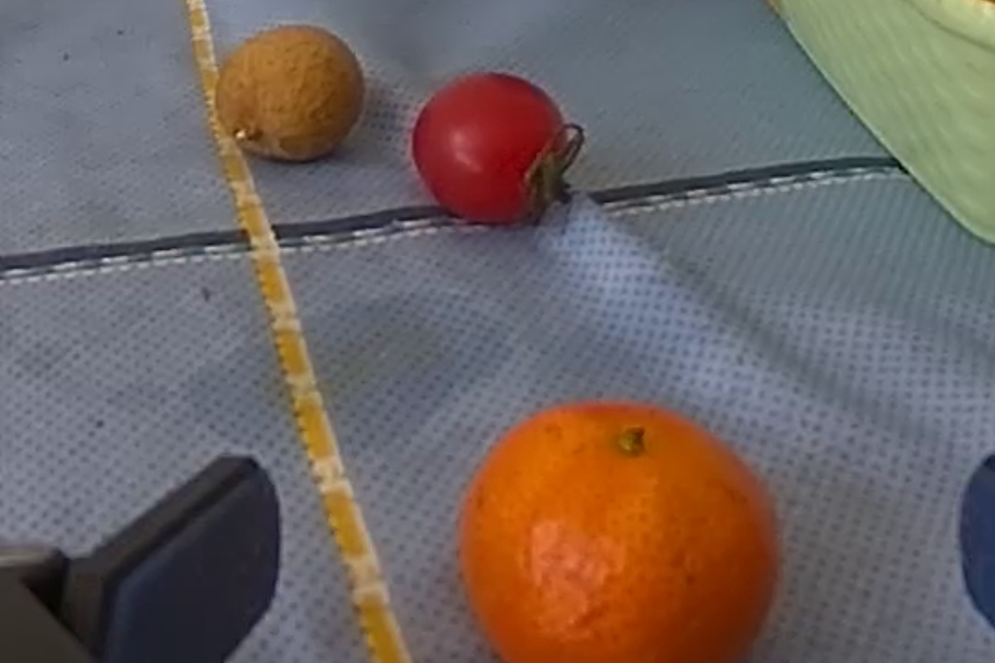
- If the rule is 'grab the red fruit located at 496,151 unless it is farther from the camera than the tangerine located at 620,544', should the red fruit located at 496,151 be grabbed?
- No
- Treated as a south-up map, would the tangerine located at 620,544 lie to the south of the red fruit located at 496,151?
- No
